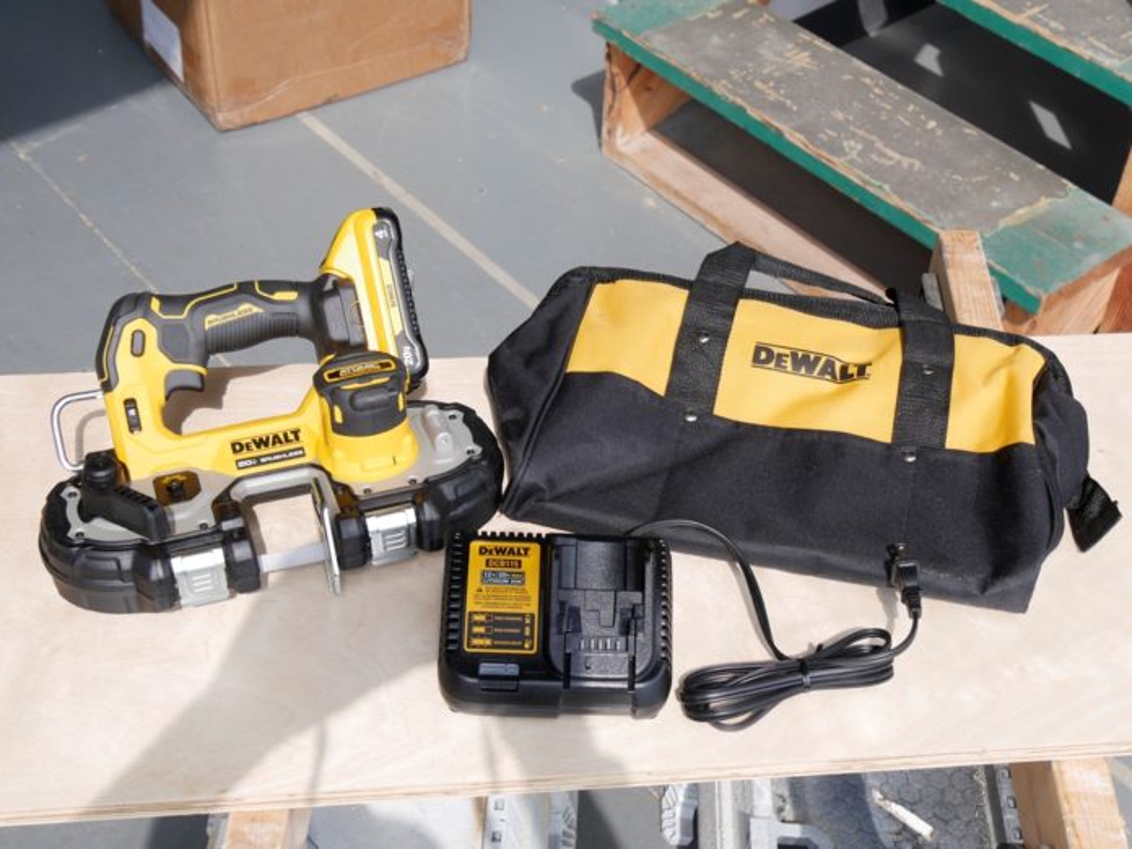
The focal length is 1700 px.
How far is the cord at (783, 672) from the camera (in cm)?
123.1
